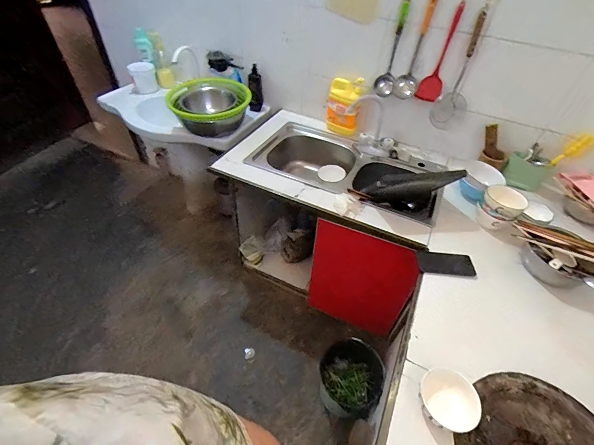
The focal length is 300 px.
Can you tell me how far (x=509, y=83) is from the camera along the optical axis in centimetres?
106.1

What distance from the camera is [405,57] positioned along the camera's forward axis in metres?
1.148

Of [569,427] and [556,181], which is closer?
[569,427]

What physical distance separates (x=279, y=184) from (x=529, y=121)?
3.096 ft

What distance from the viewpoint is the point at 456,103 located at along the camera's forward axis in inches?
45.89

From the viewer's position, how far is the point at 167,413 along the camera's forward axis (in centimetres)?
17.7

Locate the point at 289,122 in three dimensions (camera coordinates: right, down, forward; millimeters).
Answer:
(-36, -480, 1456)

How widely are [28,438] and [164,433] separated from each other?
58mm

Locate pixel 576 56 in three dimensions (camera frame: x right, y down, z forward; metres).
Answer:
(0.880, -0.524, 0.939)

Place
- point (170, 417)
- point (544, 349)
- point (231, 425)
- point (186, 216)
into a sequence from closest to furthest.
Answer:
point (170, 417)
point (231, 425)
point (544, 349)
point (186, 216)

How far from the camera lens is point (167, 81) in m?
1.704

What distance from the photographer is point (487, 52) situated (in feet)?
3.397

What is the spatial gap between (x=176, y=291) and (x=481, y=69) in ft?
5.792

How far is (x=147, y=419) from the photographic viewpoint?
165 millimetres

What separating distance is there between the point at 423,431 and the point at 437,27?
1.200 m

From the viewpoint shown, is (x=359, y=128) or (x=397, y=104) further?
(x=359, y=128)

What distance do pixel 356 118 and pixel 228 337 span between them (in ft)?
4.031

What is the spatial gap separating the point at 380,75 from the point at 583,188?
85.2cm

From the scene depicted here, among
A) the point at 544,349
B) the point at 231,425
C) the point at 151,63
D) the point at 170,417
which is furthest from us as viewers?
the point at 151,63

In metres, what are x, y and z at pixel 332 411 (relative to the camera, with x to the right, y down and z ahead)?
(0.141, 0.757, 1.202)

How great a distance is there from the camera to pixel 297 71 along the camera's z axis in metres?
1.473

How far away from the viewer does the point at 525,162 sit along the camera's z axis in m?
1.136

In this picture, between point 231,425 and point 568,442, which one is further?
point 568,442
